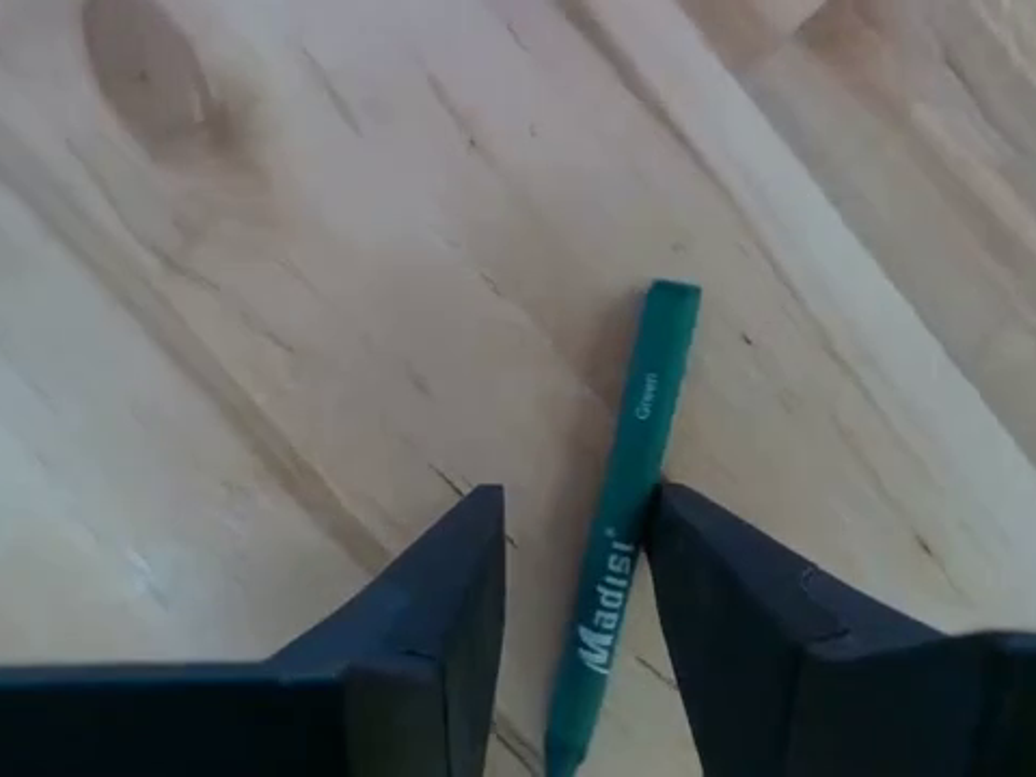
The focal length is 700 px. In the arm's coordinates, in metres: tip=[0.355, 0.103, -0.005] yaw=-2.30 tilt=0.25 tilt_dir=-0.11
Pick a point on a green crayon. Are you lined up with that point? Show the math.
Green crayon: at (626, 497)
Where the gripper would land: (575, 510)
Error right in the image ~ 0.007 m
Error up in the image ~ 0.005 m
Image right, in the arm's axes = (cos(yaw), sin(yaw)) = (cos(-2.30), sin(-2.30)) = (-0.666, -0.746)
Image up, in the arm's axes = (-sin(yaw), cos(yaw)) = (0.746, -0.666)
Move = error right * image right + error up * image up = 0.007 * (-0.666, -0.746) + 0.005 * (0.746, -0.666) = (-0.001, -0.009) m
Goal = tip + move = (0.355, 0.103) + (-0.001, -0.009) = (0.354, 0.094) m
Distance to move = sqrt((-0.001)**2 + (-0.009)**2) = 0.009 m
Lined up (within 0.02 m)? 0.009 < 0.02, so yes
